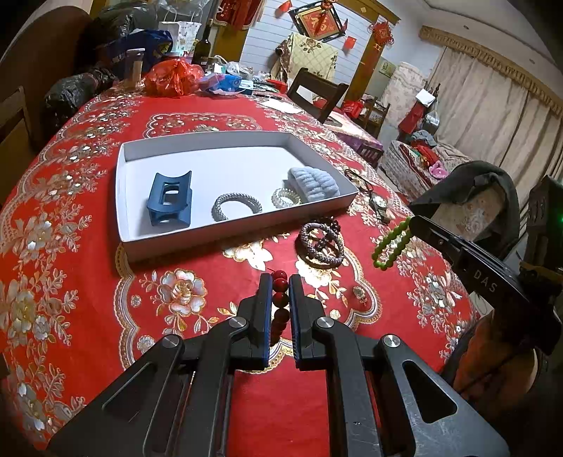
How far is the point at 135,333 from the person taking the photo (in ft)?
0.455

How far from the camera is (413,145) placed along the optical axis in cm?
251.5

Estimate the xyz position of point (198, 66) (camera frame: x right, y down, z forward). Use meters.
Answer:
(-0.306, -0.629, 0.615)

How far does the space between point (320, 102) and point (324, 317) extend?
3.128 meters

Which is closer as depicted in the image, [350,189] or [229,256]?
[229,256]

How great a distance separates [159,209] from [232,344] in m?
0.182

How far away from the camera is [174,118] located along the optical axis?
0.428 meters

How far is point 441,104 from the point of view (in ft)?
7.374

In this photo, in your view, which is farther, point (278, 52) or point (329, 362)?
point (278, 52)

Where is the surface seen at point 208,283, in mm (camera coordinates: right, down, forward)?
(-67, 50, 195)

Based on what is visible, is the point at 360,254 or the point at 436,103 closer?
the point at 360,254

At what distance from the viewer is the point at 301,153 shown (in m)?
0.425

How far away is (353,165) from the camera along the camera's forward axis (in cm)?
50.0

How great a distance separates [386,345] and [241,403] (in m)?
0.133

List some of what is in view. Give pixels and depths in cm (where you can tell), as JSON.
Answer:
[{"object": "pale blue scrunchie", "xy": [313, 183], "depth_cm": 30.2}, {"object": "clear coil band", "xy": [286, 198]}, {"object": "red bead bracelet", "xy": [280, 302]}, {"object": "white tray", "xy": [196, 175], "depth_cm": 29.8}, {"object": "grey coil band", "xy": [236, 206]}]

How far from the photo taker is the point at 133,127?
36.1cm

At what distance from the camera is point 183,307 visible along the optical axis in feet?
0.563

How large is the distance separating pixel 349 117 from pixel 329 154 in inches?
117.84
